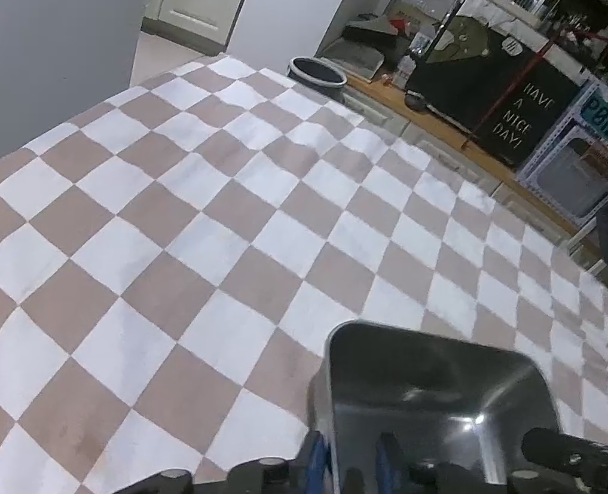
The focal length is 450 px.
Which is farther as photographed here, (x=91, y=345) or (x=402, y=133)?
(x=402, y=133)

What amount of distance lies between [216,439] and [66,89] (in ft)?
2.852

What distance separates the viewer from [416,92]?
185.3 centimetres

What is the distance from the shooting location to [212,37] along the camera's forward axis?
6.575ft

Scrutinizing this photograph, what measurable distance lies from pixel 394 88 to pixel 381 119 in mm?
174

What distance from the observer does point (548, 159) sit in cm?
166.3

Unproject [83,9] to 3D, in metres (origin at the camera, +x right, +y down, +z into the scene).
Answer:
(-0.416, -0.466, 0.683)

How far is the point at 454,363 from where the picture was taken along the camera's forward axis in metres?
0.207

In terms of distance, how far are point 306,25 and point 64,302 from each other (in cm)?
187.9

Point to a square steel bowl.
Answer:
[432,411]

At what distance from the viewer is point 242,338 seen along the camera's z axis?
219mm

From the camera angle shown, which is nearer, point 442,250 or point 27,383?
point 27,383

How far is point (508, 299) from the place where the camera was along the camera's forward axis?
0.324 meters

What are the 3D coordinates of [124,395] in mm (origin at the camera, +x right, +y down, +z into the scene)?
(-80, 61, 177)

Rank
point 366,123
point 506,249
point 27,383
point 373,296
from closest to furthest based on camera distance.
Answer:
1. point 27,383
2. point 373,296
3. point 506,249
4. point 366,123

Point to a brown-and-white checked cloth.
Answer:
(145, 262)

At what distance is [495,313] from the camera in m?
0.306

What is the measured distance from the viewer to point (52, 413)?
0.521 feet

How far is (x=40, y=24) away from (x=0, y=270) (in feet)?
2.161
